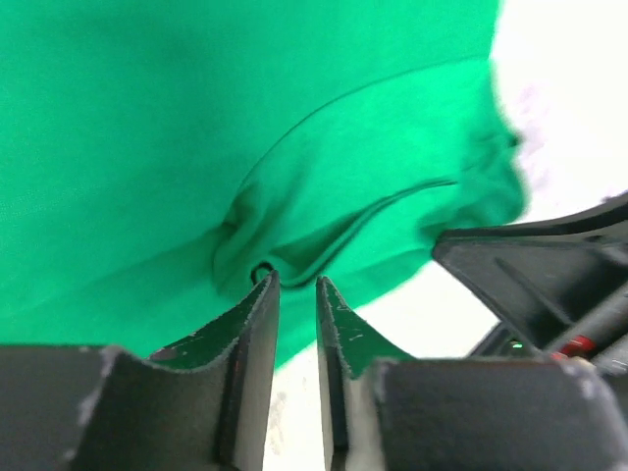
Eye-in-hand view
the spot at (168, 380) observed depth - 0.042 metres.
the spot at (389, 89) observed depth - 0.198 metres.
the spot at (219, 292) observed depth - 0.178 metres.
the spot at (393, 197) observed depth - 0.226 metres.
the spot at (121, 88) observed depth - 0.128 metres.
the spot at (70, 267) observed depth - 0.136 metres.
